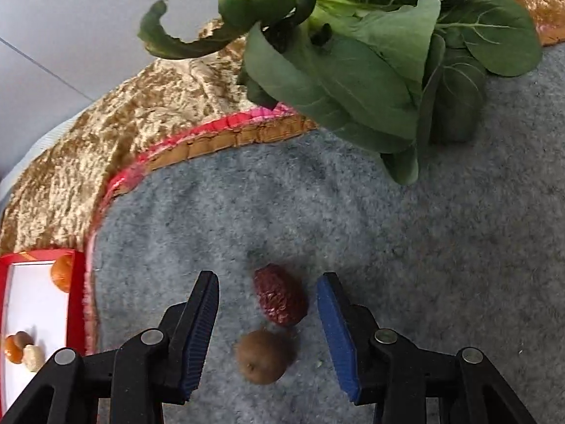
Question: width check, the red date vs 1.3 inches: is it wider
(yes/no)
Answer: No.

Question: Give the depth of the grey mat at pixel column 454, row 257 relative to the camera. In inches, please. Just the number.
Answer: 4.0

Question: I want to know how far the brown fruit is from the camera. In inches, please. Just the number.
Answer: 4.7

